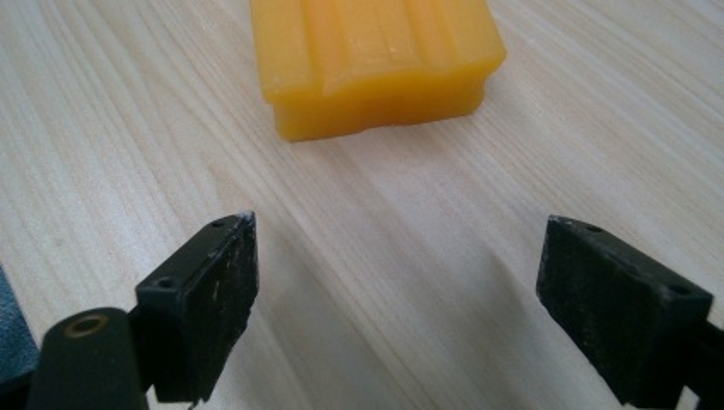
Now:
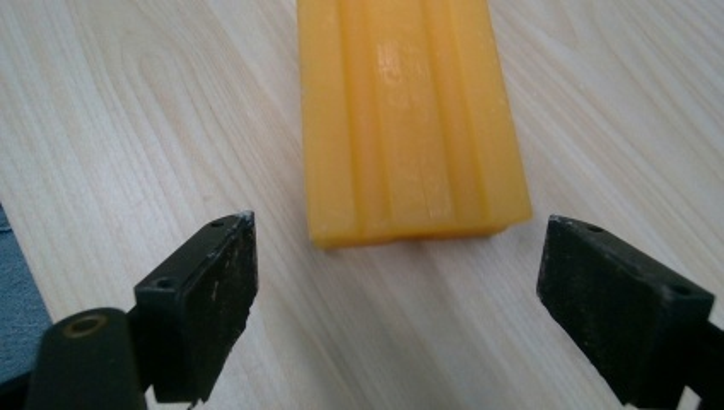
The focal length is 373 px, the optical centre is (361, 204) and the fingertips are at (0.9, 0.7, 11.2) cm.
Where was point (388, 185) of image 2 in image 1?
[344, 33]
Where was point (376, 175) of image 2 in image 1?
[331, 28]
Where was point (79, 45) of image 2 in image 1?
out of view
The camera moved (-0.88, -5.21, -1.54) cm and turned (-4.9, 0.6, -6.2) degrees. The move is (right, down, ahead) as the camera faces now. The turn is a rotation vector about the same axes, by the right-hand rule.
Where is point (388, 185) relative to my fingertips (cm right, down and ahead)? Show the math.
In image 1: (344, 33)
Lens distortion: small
Without the rotation = (344, 33) rotated by (4.9, -0.6, 6.2) degrees = (360, -8)
Disparity in y = -8 − 185 = -193 px
Pixels from centre = -8 − 204 = -212 px
Depth = (focal length × move down − pixels from centre × move ahead) ÷ disparity = (373 × (-5.21) − (-212) × (-1.54)) ÷ (-193) = (-1943.33 − 326.48) ÷ (-193) = -2269.81 ÷ (-193) = 11.8 cm
Right of the camera = (x − centre x) × depth ÷ focal length = (388 − 361) × 11.8 ÷ 373 = 0.9 cm
Down from the camera = (y − centre y) × depth ÷ focal length = (185 − 204) × 11.8 ÷ 373 = -0.6 cm
Offset = (right, down, depth) − fingertips = (0.9, -0.6, 11.8) − (0.9, 0.7, 11.2) = (0.0, -1.3, 0.6) cm
If I closed now, would that point be between the fingertips? maybe
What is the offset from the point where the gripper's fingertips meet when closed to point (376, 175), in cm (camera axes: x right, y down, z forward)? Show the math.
In image 1: (331, 28)
Lens distortion: small
Without the rotation = (331, 28) rotated by (4.9, -0.6, 6.2) degrees = (347, -15)
Disparity in y = -15 − 175 = -190 px
Pixels from centre = -15 − 204 = -219 px
Depth = (focal length × move down − pixels from centre × move ahead) ÷ disparity = (373 × (-5.21) − (-219) × (-1.54)) ÷ (-190) = (-1943.33 − 337.26) ÷ (-190) = -2280.59 ÷ (-190) = 12.0 cm
Right of the camera = (x − centre x) × depth ÷ focal length = (376 − 361) × 12.0 ÷ 373 = 0.5 cm
Down from the camera = (y − centre y) × depth ÷ focal length = (175 − 204) × 12.0 ÷ 373 = -0.9 cm
Offset = (right, down, depth) − fingertips = (0.5, -0.9, 12.0) − (0.9, 0.7, 11.2) = (-0.4, -1.6, 0.8) cm
If I closed now, would that point be between the fingertips? maybe
